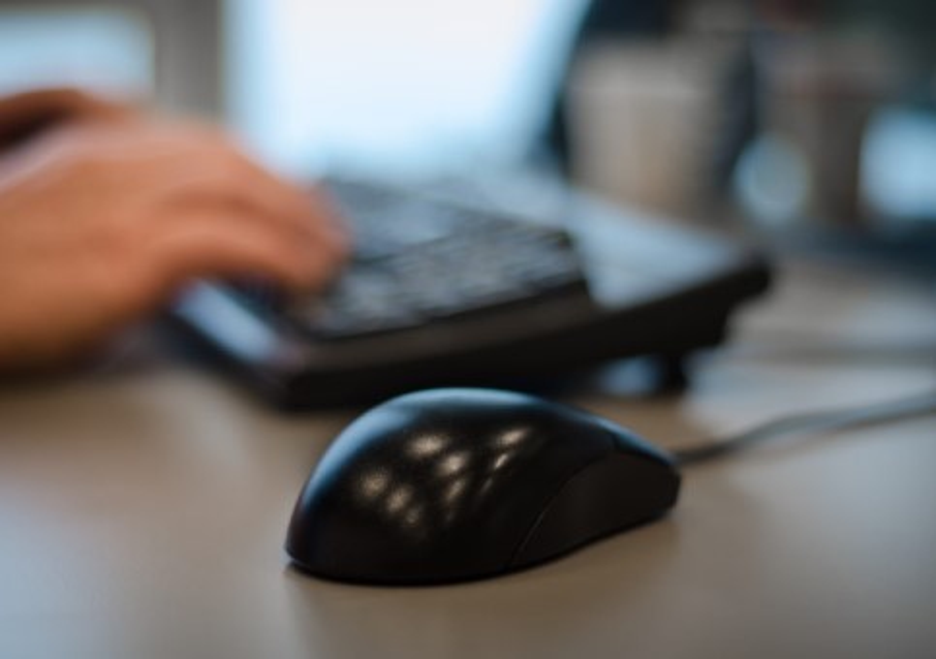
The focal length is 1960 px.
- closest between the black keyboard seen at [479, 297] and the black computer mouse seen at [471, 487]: the black computer mouse
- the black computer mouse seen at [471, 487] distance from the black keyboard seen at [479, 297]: 0.19 m
